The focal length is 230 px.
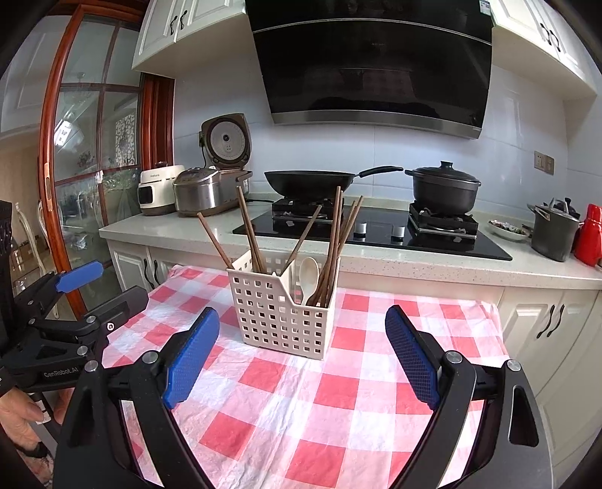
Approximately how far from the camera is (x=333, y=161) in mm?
988

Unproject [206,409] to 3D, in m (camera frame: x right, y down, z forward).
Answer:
(-0.128, 0.215, 0.238)

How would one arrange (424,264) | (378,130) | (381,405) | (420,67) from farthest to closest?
(378,130)
(420,67)
(424,264)
(381,405)

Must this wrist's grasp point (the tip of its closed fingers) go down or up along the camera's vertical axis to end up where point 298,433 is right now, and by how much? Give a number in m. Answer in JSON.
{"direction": "down", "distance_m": 0.187}

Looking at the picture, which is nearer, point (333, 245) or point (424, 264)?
point (333, 245)

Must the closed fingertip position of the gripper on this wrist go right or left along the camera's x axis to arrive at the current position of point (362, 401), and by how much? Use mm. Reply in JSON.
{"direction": "right", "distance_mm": 80}

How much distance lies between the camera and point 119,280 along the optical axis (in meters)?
0.89

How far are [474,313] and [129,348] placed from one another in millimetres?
714

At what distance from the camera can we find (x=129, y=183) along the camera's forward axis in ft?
3.91

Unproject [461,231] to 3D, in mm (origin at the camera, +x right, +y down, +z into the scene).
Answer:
(489, -54, 595)

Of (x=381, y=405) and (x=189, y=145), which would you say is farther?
(x=189, y=145)

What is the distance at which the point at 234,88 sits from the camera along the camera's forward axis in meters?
0.96

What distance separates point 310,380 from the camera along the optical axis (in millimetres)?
297

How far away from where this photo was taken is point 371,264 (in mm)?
476

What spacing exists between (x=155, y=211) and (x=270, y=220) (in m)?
0.61

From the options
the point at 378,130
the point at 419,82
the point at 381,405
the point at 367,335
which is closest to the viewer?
the point at 381,405

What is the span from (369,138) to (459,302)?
0.76 meters

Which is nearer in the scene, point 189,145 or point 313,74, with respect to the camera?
point 313,74

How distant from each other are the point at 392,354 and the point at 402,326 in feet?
0.95

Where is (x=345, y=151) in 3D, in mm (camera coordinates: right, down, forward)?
(190, -430, 956)

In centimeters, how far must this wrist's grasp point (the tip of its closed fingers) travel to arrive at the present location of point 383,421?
22.9

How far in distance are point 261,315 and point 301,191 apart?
1.514ft

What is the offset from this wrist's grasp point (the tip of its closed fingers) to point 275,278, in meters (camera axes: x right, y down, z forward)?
(-0.035, 0.001, 0.162)

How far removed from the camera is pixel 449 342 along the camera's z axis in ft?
1.11

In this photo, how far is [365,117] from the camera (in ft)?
2.61

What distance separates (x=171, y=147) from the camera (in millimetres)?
1178

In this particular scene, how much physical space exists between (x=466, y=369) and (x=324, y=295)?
0.891ft
